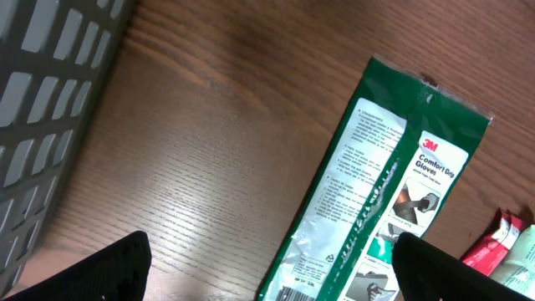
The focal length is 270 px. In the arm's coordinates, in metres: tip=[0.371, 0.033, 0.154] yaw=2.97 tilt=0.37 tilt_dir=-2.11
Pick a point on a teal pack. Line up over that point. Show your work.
Teal pack: at (407, 137)
Spot straight below the gripper: (244, 168)
Gap right in the picture ~ 0.152 m
Gap up in the picture ~ 0.029 m
Picture right, in the arm's axes = (cos(yaw), sin(yaw)) = (cos(2.97), sin(2.97)) = (-0.985, 0.171)
Picture up, in the arm's axes = (-sin(yaw), cos(yaw)) = (-0.171, -0.985)
Move = gap right * picture right + gap up * picture up = 0.152 * (-0.985, 0.171) + 0.029 * (-0.171, -0.985) = (-0.155, -0.003) m
New position = tip + move = (0.371, 0.033) + (-0.155, -0.003) = (0.216, 0.030) m
Length of the move = sqrt((-0.155)**2 + (-0.003)**2) = 0.155 m
Lined up to begin with (within 0.02 m)? 0.155 >= 0.02, so no
